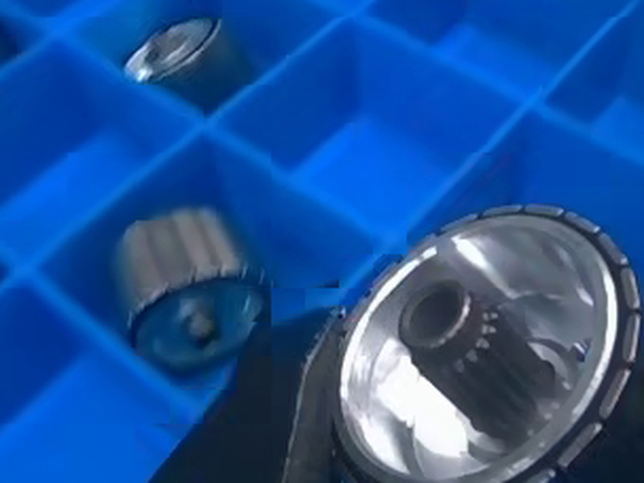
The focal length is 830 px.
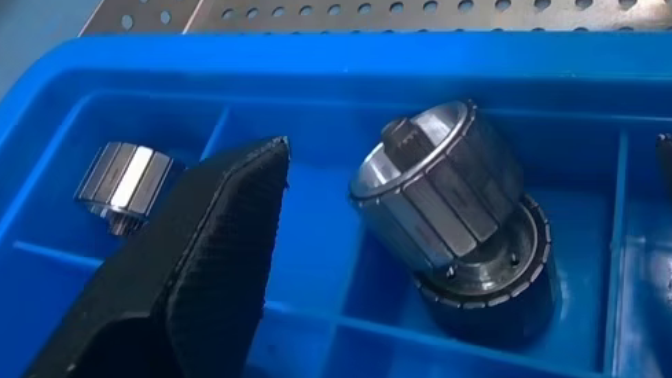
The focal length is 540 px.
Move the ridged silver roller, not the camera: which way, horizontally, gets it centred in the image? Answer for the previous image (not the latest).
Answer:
right
